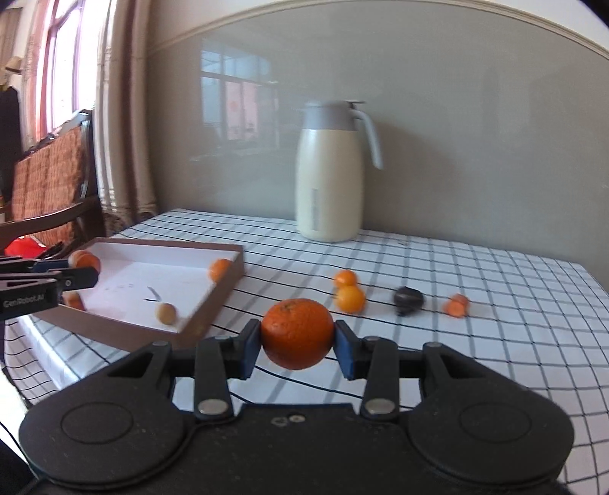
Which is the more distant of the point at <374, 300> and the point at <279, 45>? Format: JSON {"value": "point at <279, 45>"}
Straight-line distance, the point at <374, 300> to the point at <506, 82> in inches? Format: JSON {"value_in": 21.1}
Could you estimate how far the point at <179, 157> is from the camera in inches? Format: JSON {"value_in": 30.2}
